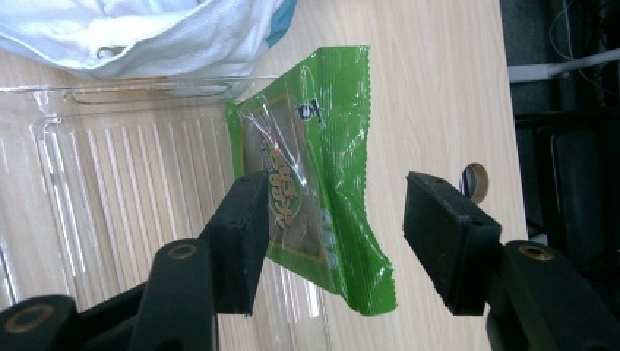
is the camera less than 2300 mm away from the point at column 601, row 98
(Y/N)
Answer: Y
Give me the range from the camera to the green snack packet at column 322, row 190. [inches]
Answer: 5.4 in or so.
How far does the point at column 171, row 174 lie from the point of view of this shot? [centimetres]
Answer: Maybe 24.0 cm.
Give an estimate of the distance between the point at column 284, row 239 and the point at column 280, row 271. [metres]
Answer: The distance is about 0.102 m.
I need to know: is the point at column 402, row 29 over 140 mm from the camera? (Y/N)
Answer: Y
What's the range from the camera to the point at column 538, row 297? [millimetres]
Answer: That's 54 mm.
